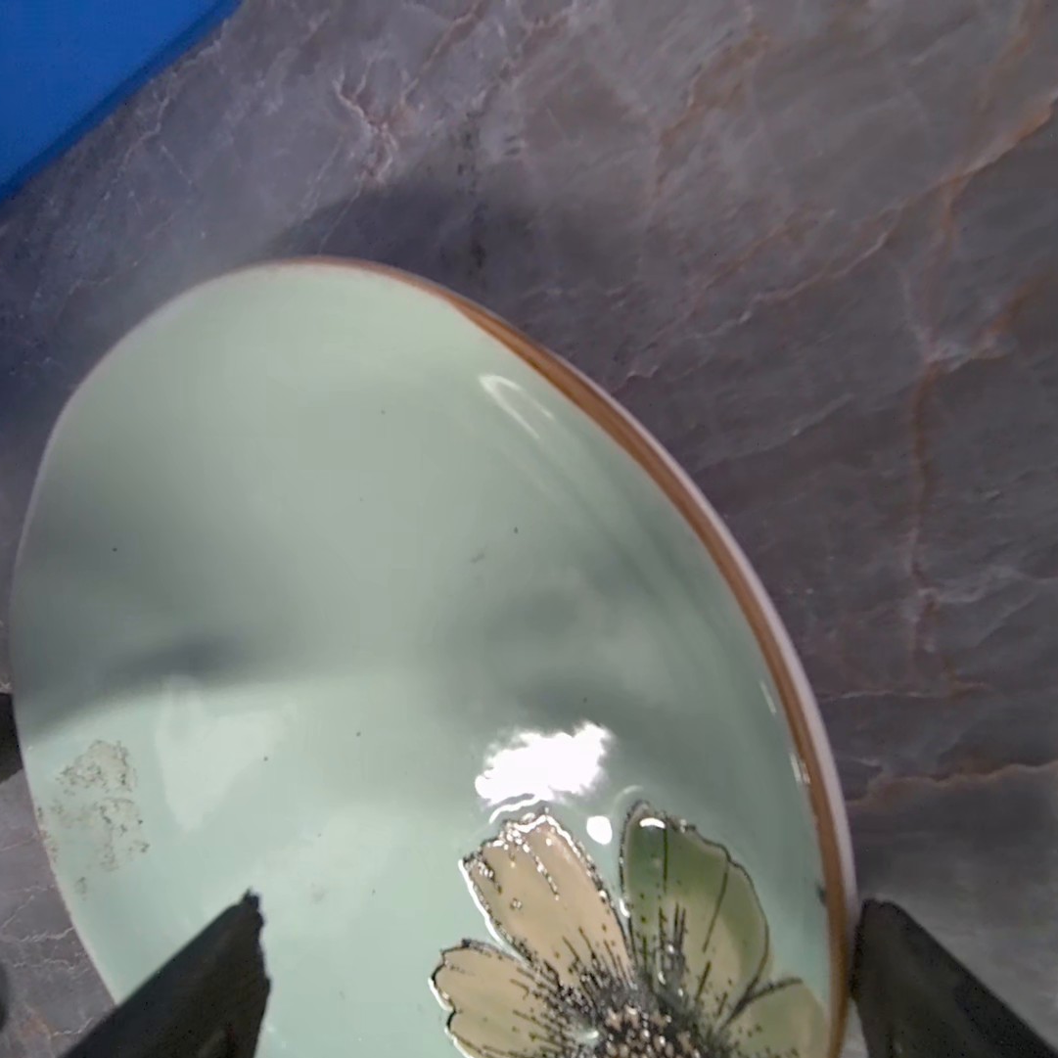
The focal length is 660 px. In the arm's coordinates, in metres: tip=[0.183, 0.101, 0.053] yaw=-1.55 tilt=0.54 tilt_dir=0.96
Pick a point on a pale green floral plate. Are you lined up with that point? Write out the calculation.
Pale green floral plate: at (407, 678)
Spot straight below the gripper: (614, 847)
Gap right in the picture ≈ -0.048 m
Gap up in the picture ≈ 0.022 m
Picture right, in the arm's axes = (cos(yaw), sin(yaw)) = (cos(-1.55), sin(-1.55)) = (0.021, -1.000)
Picture up, in the arm's axes = (-sin(yaw), cos(yaw)) = (1.000, 0.021)
Move = gap right * picture right + gap up * picture up = -0.048 * (0.021, -1.000) + 0.022 * (1.000, 0.021) = (0.021, 0.048) m
Target = tip + move = (0.183, 0.101) + (0.021, 0.048) = (0.204, 0.149) m
Distance to move = sqrt(0.021^2 + 0.048^2) = 0.052 m
Lined up (within 0.02 m)? 0.052 >= 0.02, so no
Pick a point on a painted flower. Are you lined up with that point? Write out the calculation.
Painted flower: at (642, 1025)
Spot straight below the gripper: (614, 847)
Gap right in the picture ≈ 0.006 m
Gap up in the picture ≈ -0.029 m
Picture right, in the arm's axes = (cos(yaw), sin(yaw)) = (cos(-1.55), sin(-1.55)) = (0.021, -1.000)
Picture up, in the arm's axes = (-sin(yaw), cos(yaw)) = (1.000, 0.021)
Move = gap right * picture right + gap up * picture up = 0.006 * (0.021, -1.000) + (-0.029) * (1.000, 0.021) = (-0.029, -0.007) m
Target = tip + move = (0.183, 0.101) + (-0.029, -0.007) = (0.154, 0.094) m
Distance to move = sqrt((-0.029)^2 + (-0.007)^2) = 0.030 m
Lined up (within 0.02 m)? 0.030 >= 0.02, so no
